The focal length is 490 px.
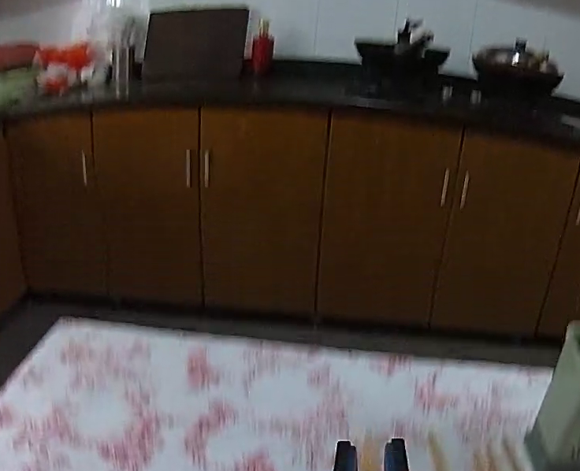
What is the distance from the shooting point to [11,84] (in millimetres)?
1718

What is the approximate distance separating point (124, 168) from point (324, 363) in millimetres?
1252

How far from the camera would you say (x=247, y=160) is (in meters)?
1.420

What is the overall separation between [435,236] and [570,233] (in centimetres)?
43.2

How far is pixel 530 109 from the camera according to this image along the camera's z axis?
4.874 feet

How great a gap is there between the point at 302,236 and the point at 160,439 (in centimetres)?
117.1

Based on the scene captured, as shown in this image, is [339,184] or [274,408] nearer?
[274,408]

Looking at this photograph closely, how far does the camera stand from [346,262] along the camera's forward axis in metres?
1.492

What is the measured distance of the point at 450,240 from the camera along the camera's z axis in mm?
1409

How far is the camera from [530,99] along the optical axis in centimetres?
145.3

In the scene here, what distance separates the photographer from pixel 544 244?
1.359 metres

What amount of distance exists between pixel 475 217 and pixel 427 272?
8.98 inches

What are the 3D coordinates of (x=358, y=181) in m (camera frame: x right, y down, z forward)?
(0.192, -0.158, 1.392)

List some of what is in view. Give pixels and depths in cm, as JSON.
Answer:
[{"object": "table", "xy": [97, 453], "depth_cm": 30.6}, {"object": "counter", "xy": [451, 102], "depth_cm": 137.7}]

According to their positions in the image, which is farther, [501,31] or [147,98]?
[501,31]

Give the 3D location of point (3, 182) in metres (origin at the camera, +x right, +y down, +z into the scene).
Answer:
(-1.022, -0.236, 1.516)

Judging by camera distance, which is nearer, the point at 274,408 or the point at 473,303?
the point at 274,408

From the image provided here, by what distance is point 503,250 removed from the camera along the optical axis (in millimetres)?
1389
